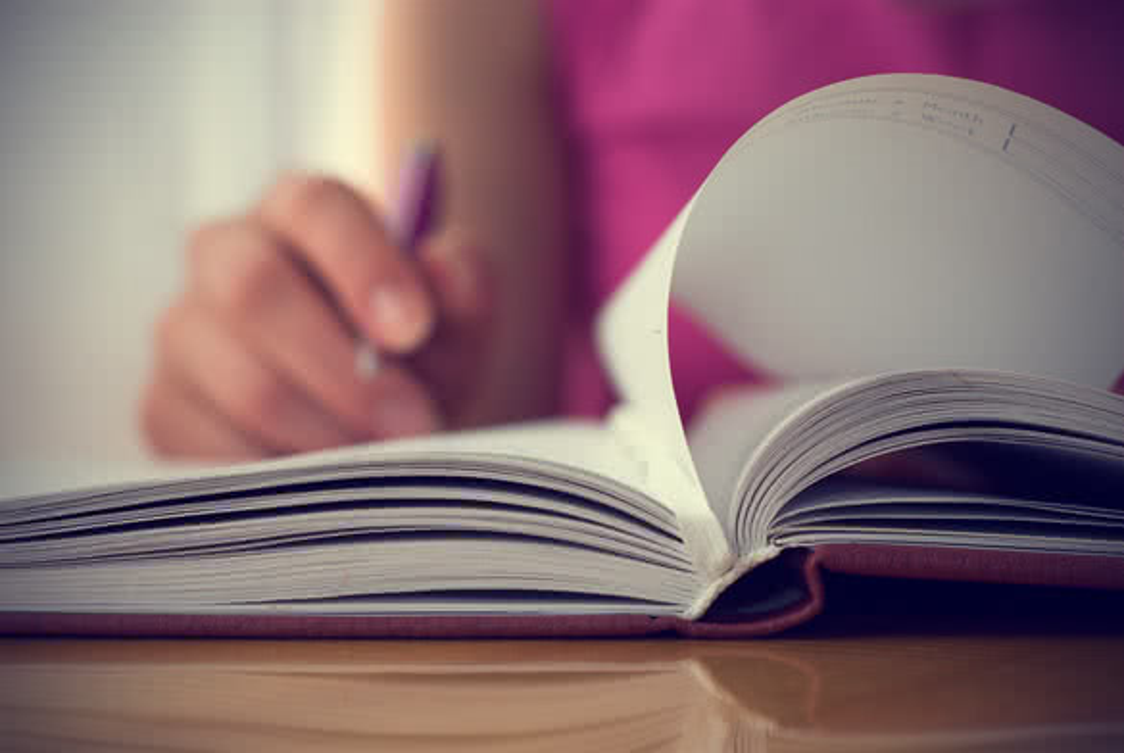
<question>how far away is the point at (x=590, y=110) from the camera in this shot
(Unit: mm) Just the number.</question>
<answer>433</answer>
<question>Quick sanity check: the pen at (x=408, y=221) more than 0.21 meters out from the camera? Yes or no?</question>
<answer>Yes.</answer>
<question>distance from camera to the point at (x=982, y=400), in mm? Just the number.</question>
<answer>178</answer>
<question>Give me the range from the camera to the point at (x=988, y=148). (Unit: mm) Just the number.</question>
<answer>192</answer>
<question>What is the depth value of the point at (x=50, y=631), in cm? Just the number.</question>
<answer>17.9</answer>
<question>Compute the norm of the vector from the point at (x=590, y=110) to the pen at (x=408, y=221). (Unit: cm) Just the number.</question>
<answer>13.0</answer>
